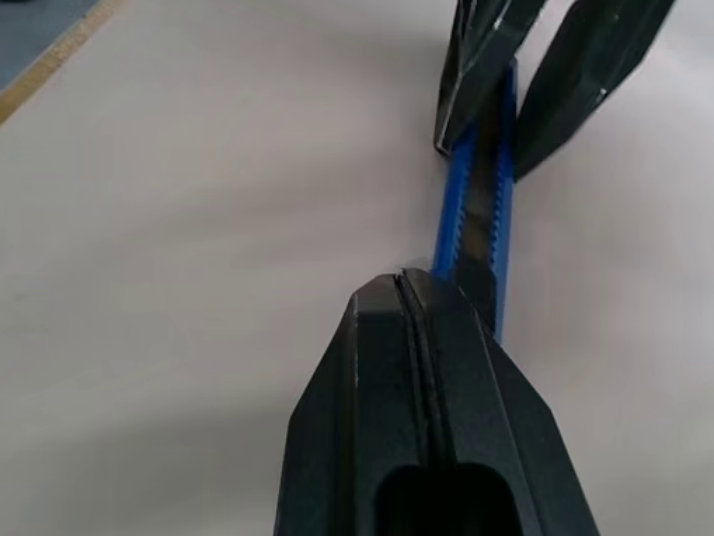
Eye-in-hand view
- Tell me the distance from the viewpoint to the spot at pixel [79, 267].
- Depth: 3.9 in.
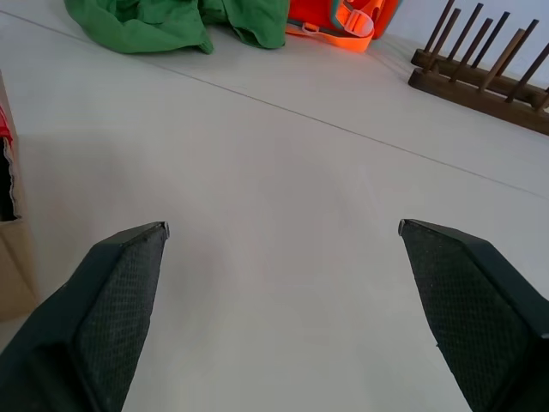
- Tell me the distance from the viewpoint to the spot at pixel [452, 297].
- Depth: 3.0 in.
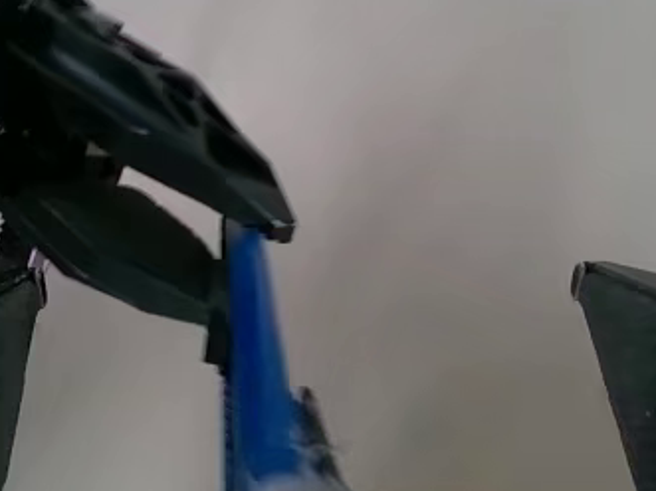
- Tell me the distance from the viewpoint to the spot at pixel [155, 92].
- Depth: 5.6 in.
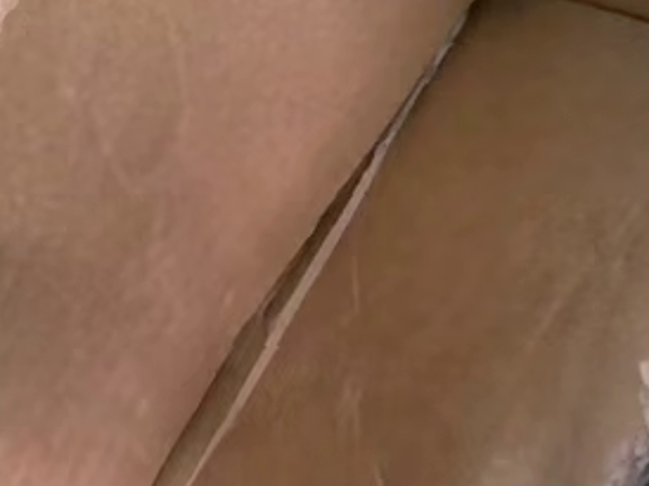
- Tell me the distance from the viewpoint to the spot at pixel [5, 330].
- Depth: 3.9 in.
